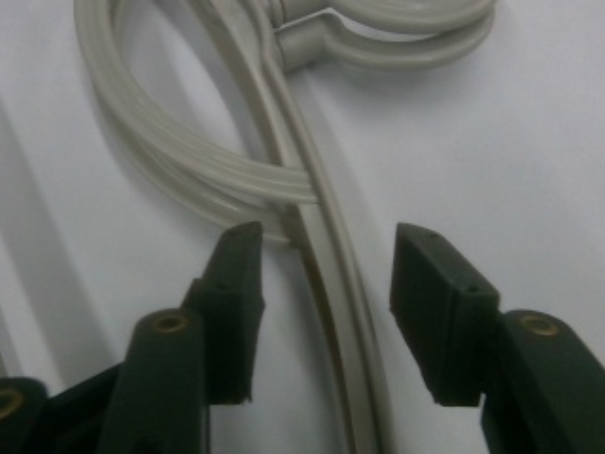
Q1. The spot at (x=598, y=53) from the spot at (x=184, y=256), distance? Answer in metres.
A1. That's roughly 0.169 metres.

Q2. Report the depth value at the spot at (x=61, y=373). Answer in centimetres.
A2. About 11.1 centimetres.

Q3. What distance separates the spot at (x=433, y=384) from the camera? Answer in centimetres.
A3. Roughly 7.8 centimetres.

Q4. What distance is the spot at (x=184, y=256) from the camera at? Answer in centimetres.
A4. Looks like 12.3 centimetres.

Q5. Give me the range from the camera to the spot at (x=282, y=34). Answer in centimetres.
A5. It's 13.0 centimetres away.

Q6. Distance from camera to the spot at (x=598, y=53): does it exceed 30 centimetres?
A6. No.

